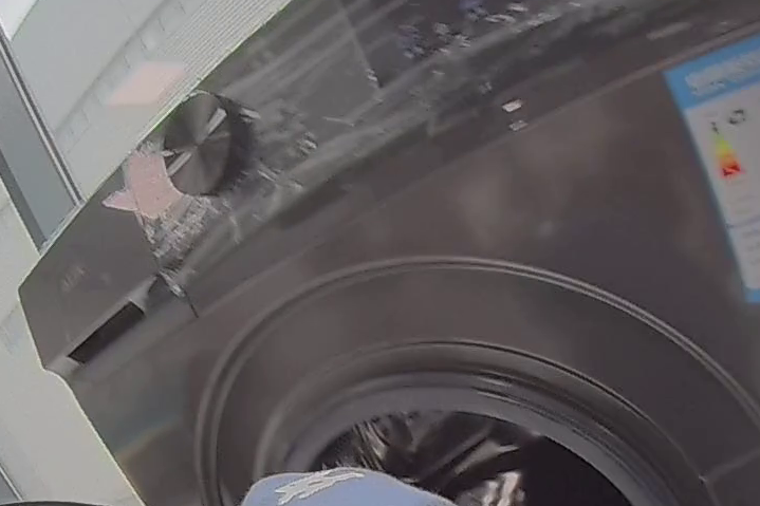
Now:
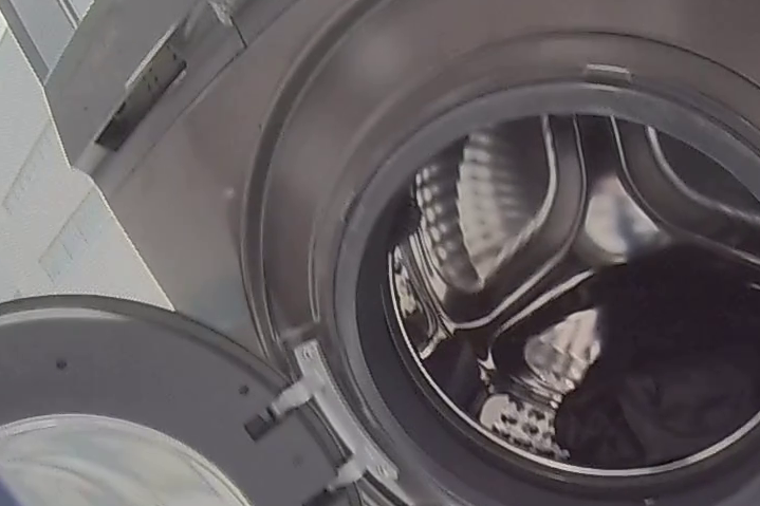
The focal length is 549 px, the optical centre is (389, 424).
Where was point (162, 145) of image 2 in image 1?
[126, 372]
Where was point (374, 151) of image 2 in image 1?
[303, 417]
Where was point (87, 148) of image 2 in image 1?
[59, 357]
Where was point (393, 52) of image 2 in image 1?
[318, 342]
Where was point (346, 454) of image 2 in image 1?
out of view
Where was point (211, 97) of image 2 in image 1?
[167, 348]
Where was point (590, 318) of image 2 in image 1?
[512, 481]
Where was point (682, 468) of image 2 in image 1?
out of view
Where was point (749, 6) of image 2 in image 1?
[610, 339]
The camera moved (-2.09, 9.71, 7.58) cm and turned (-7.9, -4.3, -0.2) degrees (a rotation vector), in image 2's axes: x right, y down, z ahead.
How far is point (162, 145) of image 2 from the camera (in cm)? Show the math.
In image 1: (126, 372)
Lens distortion: too large to triangulate
Depth ≈ 34.8 cm
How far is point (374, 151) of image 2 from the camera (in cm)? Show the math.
In image 1: (303, 417)
Lens distortion: too large to triangulate
Depth ≈ 29.3 cm
